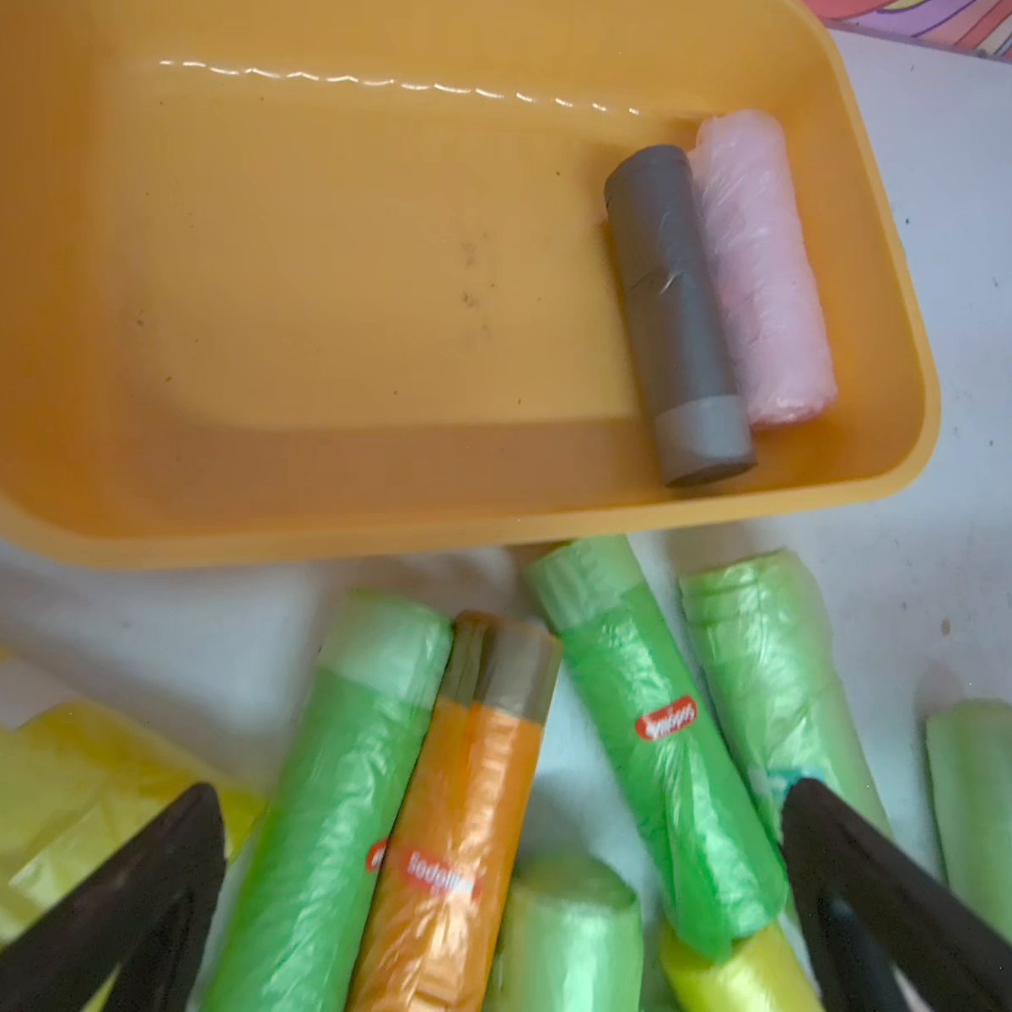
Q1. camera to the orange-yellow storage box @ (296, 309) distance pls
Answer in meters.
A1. 0.25

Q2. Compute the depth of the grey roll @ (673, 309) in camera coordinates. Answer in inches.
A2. 10

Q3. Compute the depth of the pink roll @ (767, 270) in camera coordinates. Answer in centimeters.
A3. 27

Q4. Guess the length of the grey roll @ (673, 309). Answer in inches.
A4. 6

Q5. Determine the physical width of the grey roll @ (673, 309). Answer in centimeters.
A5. 4

